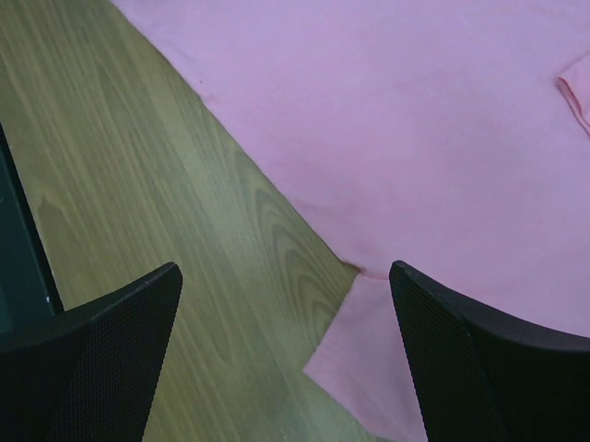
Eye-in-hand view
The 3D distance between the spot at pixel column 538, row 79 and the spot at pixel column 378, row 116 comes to 4.2 in.
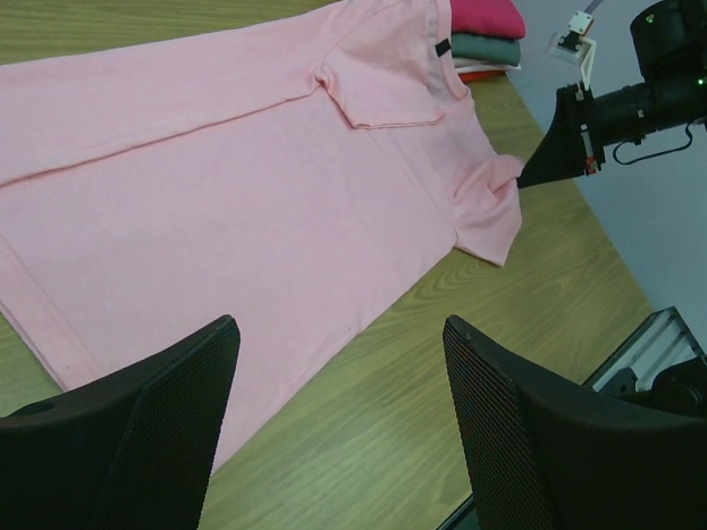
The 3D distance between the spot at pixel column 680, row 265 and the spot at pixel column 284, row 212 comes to 25.6 in.
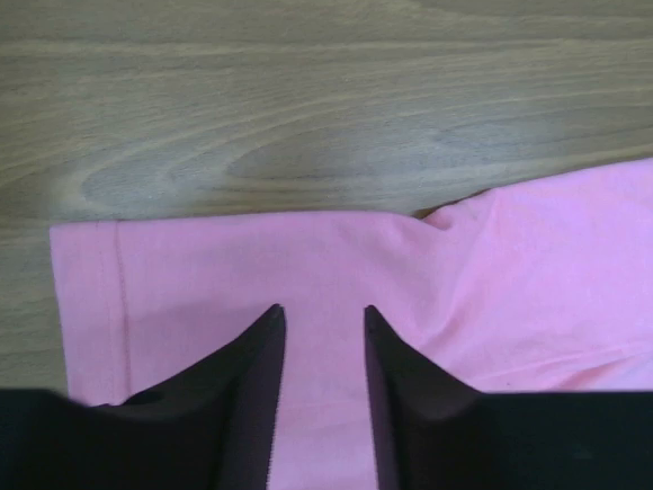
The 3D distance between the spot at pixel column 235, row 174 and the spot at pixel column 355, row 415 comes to 4.9 in.
